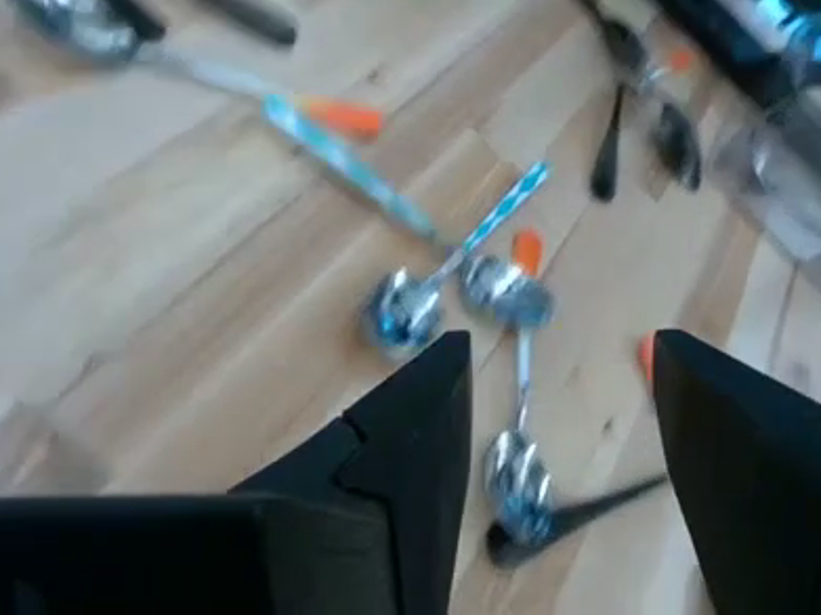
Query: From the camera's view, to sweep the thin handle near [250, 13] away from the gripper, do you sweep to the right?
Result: no
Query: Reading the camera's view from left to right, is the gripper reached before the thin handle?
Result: no
